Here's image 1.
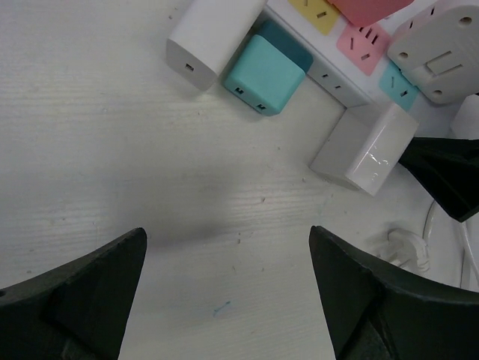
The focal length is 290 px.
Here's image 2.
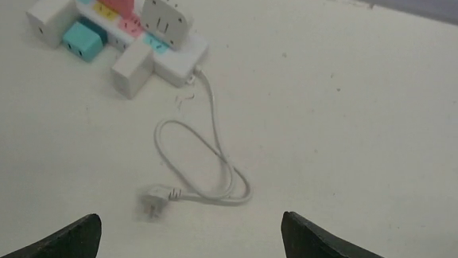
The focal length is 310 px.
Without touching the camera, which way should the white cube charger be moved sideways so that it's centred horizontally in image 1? left
